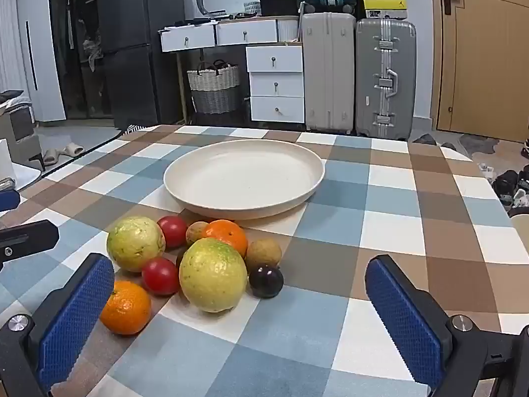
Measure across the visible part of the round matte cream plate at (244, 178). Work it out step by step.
Physical size ≈ 20.9 cm
Opposite edges: (164, 186), (324, 173)
Size in pixels = √((324 - 164)² + (186 - 173)²) = 161 px
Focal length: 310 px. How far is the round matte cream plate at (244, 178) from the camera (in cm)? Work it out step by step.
Depth = focal length · physical size / size in pixels = 310 · 20.9 / 161 = 40.2 cm
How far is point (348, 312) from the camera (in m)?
0.213
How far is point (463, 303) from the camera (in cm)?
19.1
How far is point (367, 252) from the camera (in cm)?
27.5
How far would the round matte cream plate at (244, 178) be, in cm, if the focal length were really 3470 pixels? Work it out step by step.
Depth = focal length · physical size / size in pixels = 3470 · 20.9 / 161 = 450.5 cm
